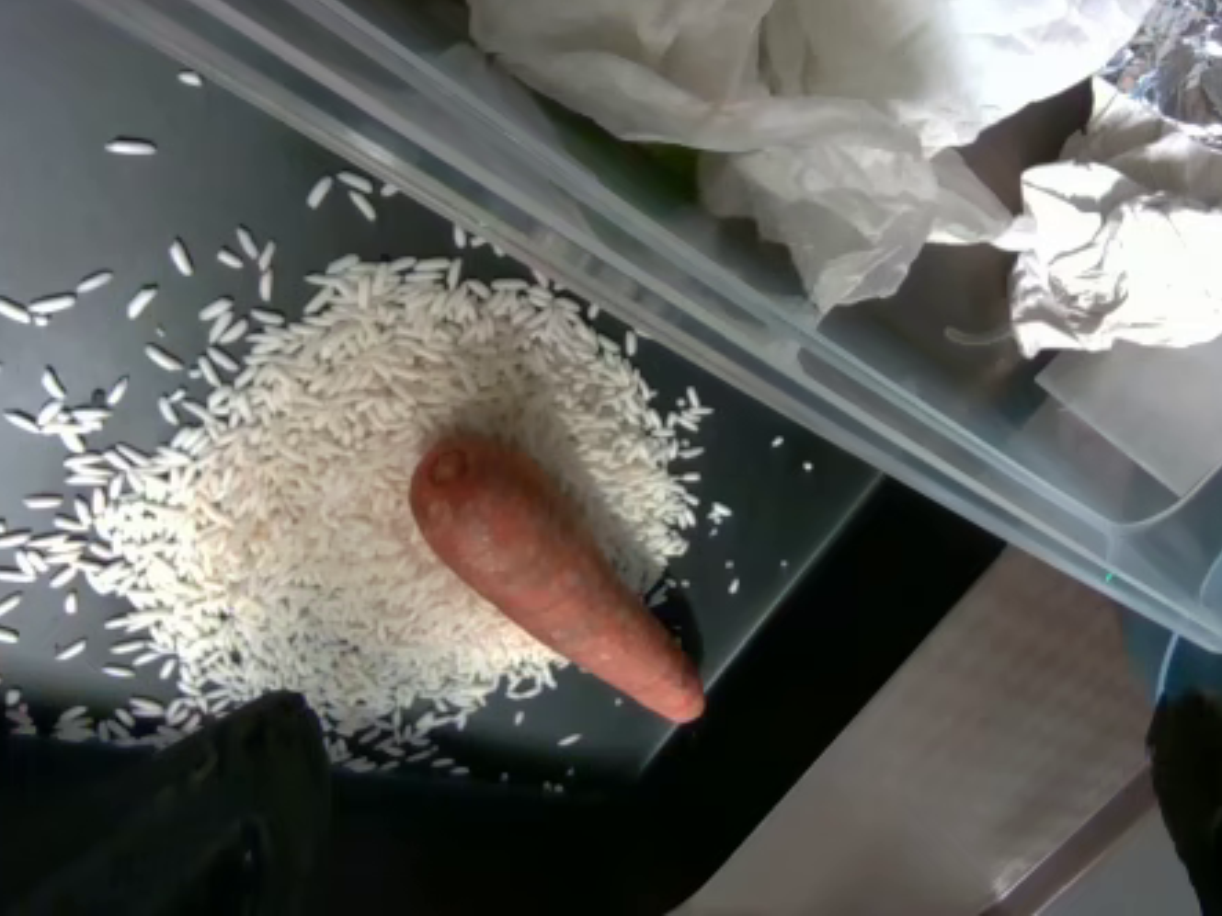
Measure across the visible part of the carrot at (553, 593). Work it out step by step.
Physical size ≈ 2.4 cm
Endpoints: (523, 628), (594, 547)
Apparent size = √((594 - 523)² + (628 - 547)²) = 108 px
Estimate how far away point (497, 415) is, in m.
0.200
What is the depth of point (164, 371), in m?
0.169
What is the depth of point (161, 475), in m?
0.179
